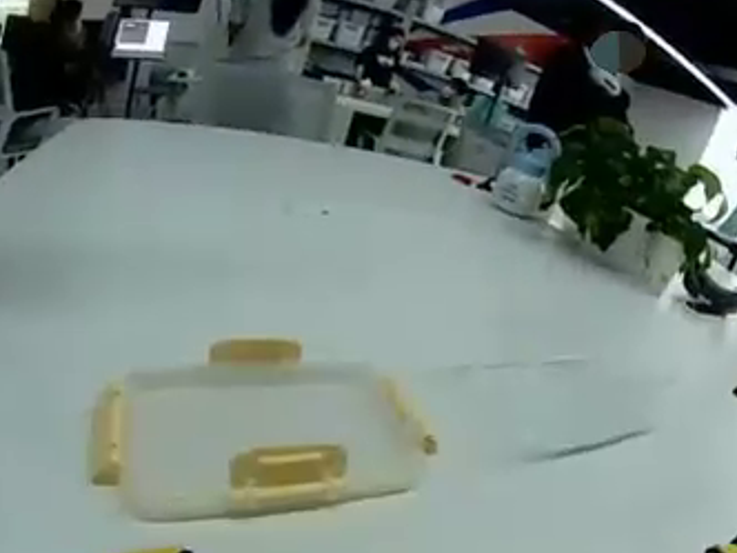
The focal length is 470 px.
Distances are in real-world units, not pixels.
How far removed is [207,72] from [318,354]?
61.92 inches

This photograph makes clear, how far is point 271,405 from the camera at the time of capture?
28.6 centimetres

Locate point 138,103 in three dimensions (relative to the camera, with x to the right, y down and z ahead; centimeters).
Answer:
(-219.4, -162.7, 381.3)

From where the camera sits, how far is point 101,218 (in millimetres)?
483

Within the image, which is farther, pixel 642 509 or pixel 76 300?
pixel 76 300

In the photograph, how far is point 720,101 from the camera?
492.7 cm

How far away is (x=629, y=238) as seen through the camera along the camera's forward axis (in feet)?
2.71

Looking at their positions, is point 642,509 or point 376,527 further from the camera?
point 642,509

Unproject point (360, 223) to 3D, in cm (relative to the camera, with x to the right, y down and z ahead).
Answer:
(-1.2, -7.5, 66.7)

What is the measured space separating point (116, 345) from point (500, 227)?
2.413 ft

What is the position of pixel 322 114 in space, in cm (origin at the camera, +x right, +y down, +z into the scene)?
(-17.7, -56.7, 159.5)

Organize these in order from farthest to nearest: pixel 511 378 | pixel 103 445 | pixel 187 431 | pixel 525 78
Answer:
1. pixel 525 78
2. pixel 511 378
3. pixel 187 431
4. pixel 103 445

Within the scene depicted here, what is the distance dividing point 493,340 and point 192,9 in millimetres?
3383

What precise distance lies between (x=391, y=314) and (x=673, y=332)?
0.49 metres

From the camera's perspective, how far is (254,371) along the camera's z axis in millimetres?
310

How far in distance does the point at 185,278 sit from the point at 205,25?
207.84 inches

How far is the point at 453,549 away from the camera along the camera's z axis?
212 mm

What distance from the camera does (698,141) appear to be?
528.7 cm

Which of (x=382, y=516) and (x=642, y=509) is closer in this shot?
(x=382, y=516)

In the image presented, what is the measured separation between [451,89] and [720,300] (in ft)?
15.32

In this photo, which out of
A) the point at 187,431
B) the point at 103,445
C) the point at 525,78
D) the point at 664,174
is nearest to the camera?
the point at 103,445

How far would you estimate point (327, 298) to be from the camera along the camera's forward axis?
17.15 inches

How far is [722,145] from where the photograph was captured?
4.96 meters
